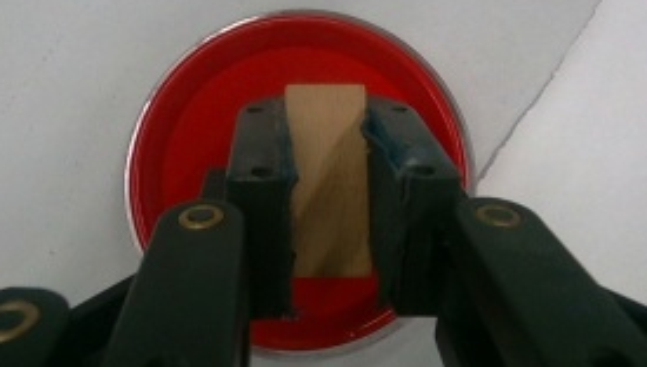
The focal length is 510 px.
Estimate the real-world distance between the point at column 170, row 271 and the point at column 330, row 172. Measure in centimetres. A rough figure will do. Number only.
4

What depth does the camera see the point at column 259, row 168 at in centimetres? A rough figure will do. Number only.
8

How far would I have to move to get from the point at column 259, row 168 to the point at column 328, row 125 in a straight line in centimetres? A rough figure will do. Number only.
2

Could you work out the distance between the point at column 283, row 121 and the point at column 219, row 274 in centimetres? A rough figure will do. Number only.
4

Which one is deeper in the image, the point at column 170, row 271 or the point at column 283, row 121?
point at column 283, row 121

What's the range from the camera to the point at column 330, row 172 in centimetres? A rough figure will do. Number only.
10

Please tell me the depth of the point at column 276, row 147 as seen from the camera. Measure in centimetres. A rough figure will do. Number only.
9

